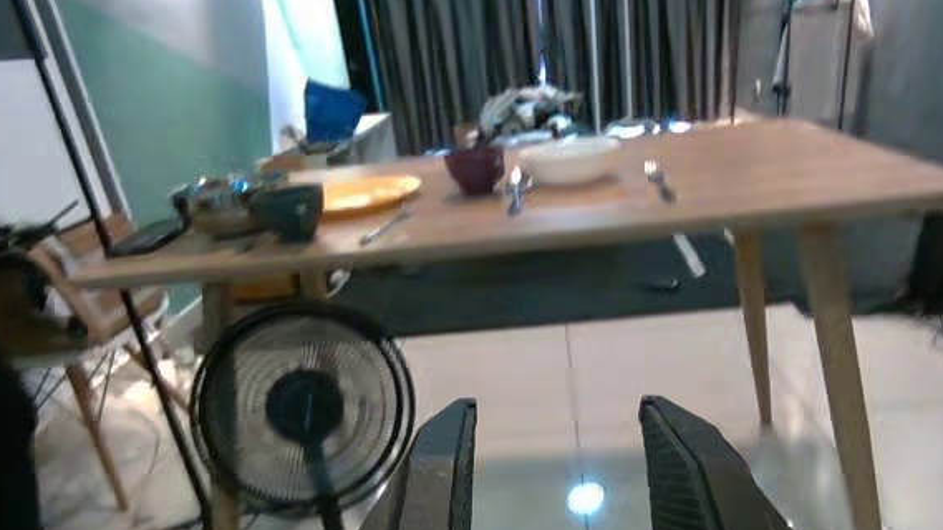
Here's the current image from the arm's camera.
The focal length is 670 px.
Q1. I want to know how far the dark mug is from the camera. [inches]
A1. That's 32.9 inches.

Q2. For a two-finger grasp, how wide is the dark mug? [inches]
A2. Probably around 3.4 inches.

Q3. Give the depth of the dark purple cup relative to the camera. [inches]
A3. Depth: 36.4 inches.

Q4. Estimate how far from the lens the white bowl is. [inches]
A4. I'd say 35.5 inches.

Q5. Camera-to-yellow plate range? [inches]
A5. The depth is 39.0 inches.

